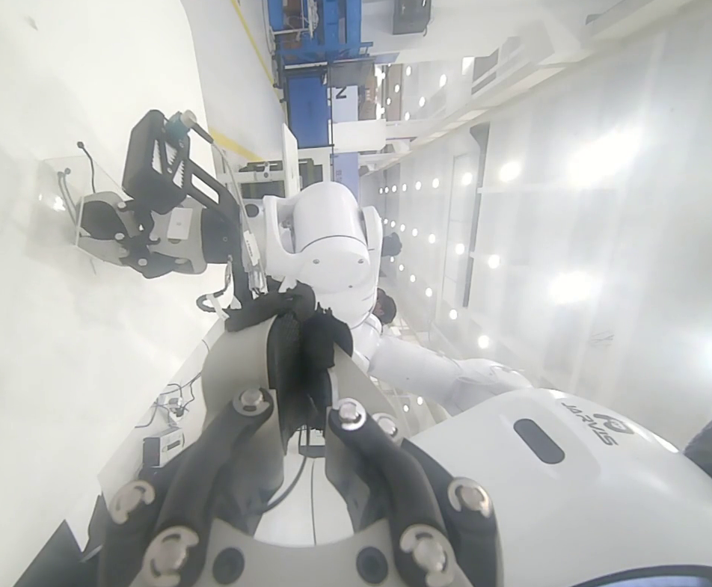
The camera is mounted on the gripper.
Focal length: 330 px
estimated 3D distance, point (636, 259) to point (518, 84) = 279.9 centimetres
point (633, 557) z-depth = 29.2 centimetres
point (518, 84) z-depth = 524.8 centimetres
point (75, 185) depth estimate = 31.9 centimetres
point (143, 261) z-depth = 30.0 centimetres
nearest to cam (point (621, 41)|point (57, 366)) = point (57, 366)
